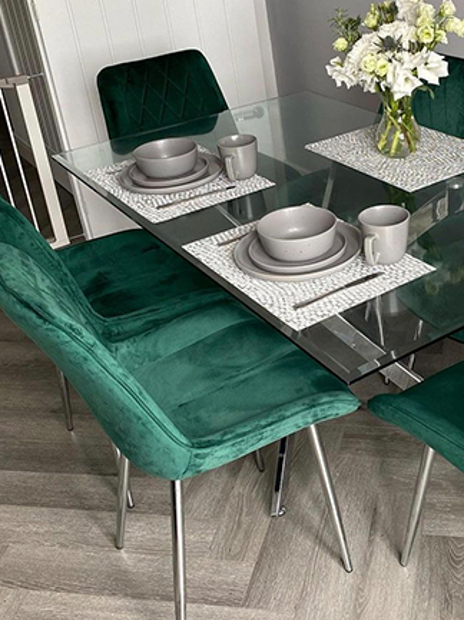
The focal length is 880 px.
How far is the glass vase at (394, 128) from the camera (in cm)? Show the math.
Endpoints: (402, 98), (402, 158)
Real size ≈ 14.6 cm
Size in the image = 158 - 98 = 60 px
Distance = focal length · real size / size in the image = 880 · 14.6 / 60 = 214.1 cm
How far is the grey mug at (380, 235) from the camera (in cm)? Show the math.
Endpoints: (383, 204), (383, 265)
Real size ≈ 11.8 cm
Size in the image = 265 - 204 = 61 px
Distance = focal length · real size / size in the image = 880 · 11.8 / 61 = 170.2 cm
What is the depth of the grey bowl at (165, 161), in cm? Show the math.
Endpoints: (134, 161), (198, 154)
Real size ≈ 15.8 cm
Size in the image = √((198 - 134)² + (161 - 154)²) = 64 px
Distance = focal length · real size / size in the image = 880 · 15.8 / 64 = 217.2 cm
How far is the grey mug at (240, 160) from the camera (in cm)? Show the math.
Endpoints: (237, 134), (237, 180)
Real size ≈ 11.3 cm
Size in the image = 180 - 134 = 46 px
Distance = focal length · real size / size in the image = 880 · 11.3 / 46 = 216.2 cm
